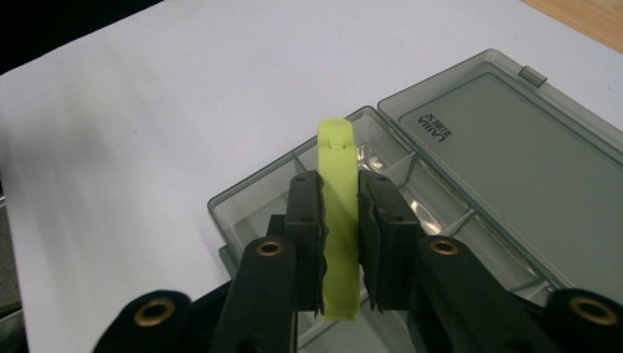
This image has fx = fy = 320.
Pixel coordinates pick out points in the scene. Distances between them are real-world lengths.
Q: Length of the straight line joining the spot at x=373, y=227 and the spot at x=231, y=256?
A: 0.134 metres.
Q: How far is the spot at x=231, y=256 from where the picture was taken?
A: 0.189 metres.
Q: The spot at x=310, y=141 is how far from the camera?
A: 0.215 metres.
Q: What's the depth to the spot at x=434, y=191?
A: 0.216 metres.
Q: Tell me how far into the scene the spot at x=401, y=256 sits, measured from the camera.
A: 0.071 metres.
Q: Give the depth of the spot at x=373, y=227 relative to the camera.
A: 0.076 metres.
